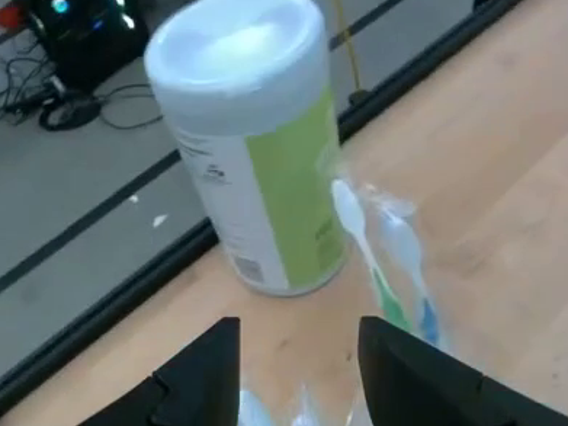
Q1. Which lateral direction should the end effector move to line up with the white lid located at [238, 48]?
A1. Left

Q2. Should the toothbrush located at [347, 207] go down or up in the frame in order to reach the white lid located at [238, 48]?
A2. Up

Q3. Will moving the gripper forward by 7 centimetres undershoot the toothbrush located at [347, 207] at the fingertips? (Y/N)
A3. Y

